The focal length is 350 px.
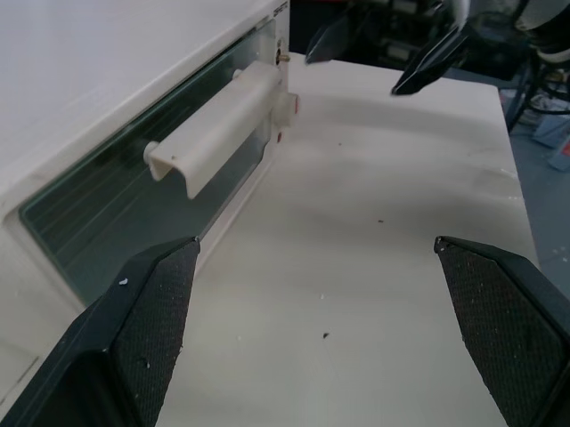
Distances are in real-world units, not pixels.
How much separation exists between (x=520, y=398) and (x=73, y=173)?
0.551ft

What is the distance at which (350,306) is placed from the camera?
0.29 meters

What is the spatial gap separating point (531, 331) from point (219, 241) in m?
0.29

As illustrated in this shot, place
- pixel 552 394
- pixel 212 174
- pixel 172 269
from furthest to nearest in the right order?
pixel 212 174 > pixel 172 269 > pixel 552 394

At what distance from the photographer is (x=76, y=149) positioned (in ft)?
0.49

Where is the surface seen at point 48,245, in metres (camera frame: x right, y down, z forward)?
(-0.108, 0.014, 0.159)

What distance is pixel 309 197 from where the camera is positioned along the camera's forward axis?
0.39 metres

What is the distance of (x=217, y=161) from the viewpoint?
0.688 ft

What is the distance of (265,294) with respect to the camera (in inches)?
11.81

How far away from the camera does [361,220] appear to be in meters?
0.36

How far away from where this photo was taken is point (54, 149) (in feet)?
0.47

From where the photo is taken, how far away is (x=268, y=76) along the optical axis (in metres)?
0.26

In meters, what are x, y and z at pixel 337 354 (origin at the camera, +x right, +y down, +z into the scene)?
(0.040, 0.106, 0.266)

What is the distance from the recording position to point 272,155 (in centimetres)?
39.1

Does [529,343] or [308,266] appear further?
[308,266]

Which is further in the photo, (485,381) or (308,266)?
(308,266)

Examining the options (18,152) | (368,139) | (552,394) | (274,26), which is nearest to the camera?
(552,394)

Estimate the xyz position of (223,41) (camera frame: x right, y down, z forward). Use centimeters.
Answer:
(-4.0, -11.6, 23.3)

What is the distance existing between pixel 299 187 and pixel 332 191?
0.04 m

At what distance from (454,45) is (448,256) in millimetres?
211

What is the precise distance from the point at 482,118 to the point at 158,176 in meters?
0.51

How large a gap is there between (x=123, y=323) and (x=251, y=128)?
20.5cm

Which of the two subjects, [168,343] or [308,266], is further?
[308,266]
